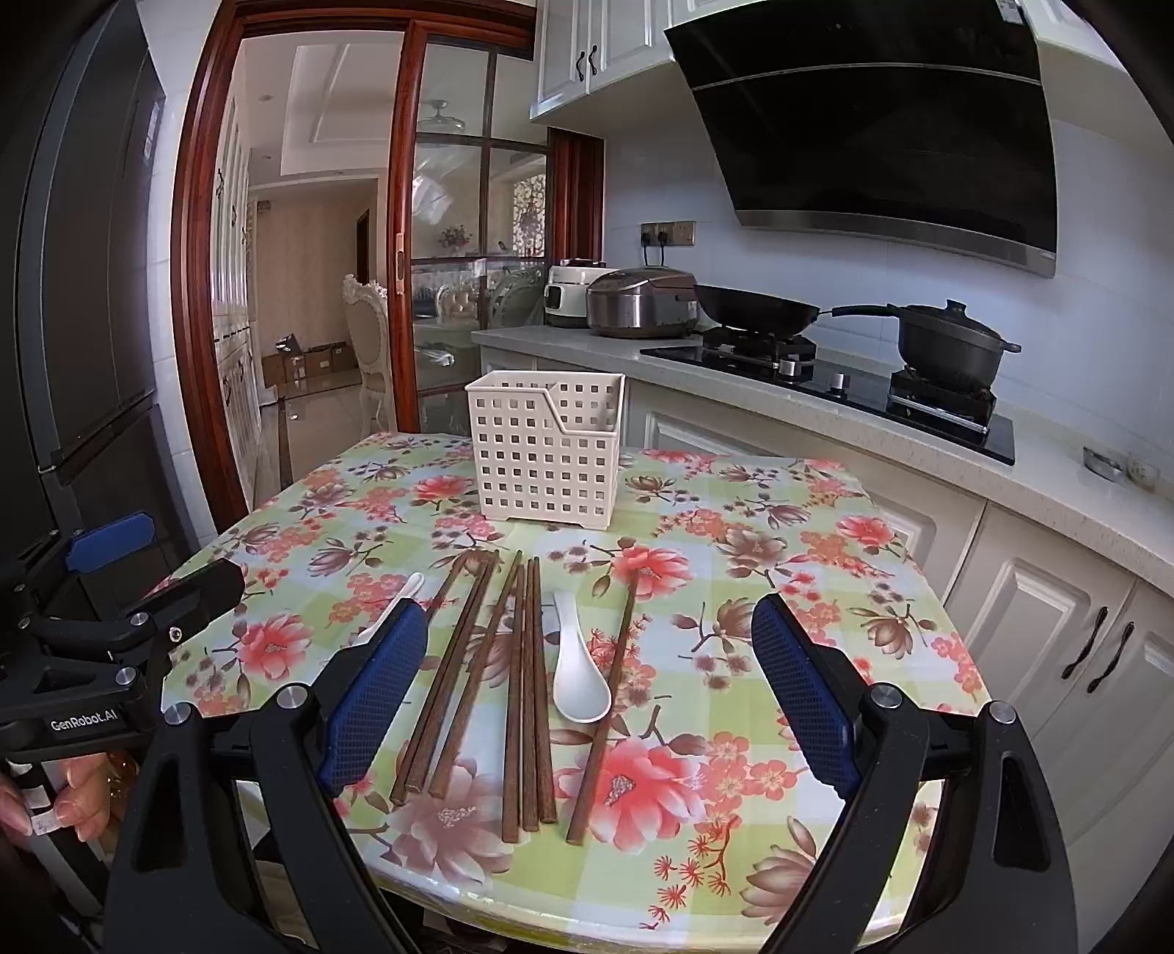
What depth does the camera see the white perforated utensil basket located at column 544, row 428 at?
Options: 429 mm | 235 mm
=> 429 mm
how wide the white perforated utensil basket located at column 544, row 428 is?
Options: 54 mm | 242 mm | 147 mm | 89 mm
=> 147 mm
How far away from the viewer does the black pot located at column 952, row 349 sit?
Options: 570 mm | 2320 mm | 1150 mm | 4682 mm
=> 570 mm
